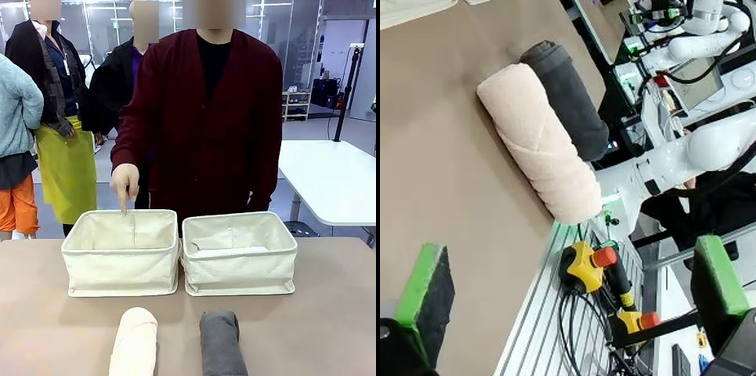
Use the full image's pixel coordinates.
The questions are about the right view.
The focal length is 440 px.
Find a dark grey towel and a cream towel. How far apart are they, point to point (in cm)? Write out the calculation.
Dark grey towel: pixel (566, 101), depth ≈ 67.5 cm
Cream towel: pixel (539, 144), depth ≈ 52.2 cm
Offset in the image plane ≈ 6.9 cm
Depth offset = 67.5 - 52.2 = 15.3 cm
Straight-line distance = sqrt(offset in the image plane^2 + depth offset^2) = sqrt(6.9^2 + 15.3^2) = 16.8 cm
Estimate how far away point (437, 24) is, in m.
0.517
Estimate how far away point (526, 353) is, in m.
0.614
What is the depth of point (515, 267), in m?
0.447
